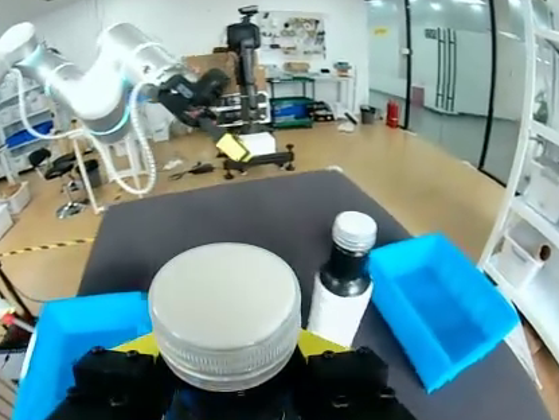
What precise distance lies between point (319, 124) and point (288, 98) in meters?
0.603

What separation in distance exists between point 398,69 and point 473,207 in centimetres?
283.6

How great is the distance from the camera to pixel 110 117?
44.4cm

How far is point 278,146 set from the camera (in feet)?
10.893

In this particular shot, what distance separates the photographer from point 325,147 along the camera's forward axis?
3.307 meters

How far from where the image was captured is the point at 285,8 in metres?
3.660

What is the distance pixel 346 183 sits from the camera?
2.567ft

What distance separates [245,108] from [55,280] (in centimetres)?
214.0

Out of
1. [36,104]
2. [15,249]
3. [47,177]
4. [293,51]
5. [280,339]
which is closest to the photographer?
[280,339]

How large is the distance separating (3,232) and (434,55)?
5550 mm

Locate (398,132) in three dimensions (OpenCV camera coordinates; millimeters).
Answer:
(1815, -1173, 3936)

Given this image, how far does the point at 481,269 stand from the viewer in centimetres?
136.8

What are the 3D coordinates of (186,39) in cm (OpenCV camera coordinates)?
(-126.4, -250.9, 344.3)

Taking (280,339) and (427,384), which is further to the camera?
(427,384)

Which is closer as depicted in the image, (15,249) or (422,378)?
(422,378)

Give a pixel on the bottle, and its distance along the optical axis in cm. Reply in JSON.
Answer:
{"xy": [226, 311], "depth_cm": 6.9}

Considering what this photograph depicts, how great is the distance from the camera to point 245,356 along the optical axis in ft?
0.207

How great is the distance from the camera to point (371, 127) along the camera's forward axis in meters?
4.109
